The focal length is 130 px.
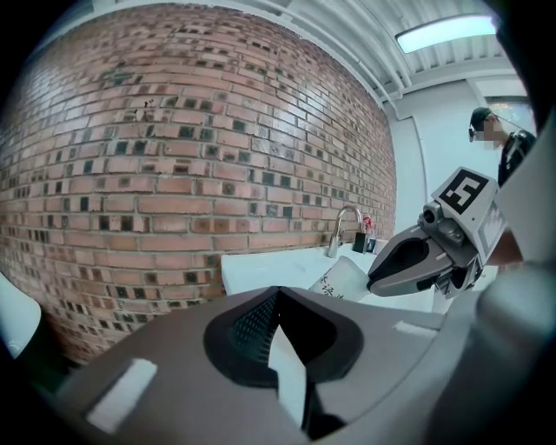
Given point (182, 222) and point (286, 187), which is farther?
point (286, 187)

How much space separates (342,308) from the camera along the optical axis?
0.064m

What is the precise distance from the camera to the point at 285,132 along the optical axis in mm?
502

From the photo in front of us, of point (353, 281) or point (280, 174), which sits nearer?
point (353, 281)

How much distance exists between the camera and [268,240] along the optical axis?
0.514 m

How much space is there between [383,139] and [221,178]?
1710mm

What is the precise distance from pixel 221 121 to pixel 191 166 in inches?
7.74

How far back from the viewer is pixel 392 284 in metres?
0.113

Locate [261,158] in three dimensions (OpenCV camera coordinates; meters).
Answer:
(-0.063, -0.241, 0.465)

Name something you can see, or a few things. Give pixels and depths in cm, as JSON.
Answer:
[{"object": "cup", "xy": [341, 281], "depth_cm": 14.8}]

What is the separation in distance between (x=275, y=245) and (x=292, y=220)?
5.07 inches

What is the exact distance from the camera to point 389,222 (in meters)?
1.217

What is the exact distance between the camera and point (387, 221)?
118.0cm

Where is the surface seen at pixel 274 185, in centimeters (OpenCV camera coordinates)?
(-1.4, -14.4, 50.2)

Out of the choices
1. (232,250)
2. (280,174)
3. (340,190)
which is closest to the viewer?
(232,250)

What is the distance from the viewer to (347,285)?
0.473 feet

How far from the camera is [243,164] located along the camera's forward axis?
0.436 metres

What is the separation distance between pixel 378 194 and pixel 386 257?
1168mm
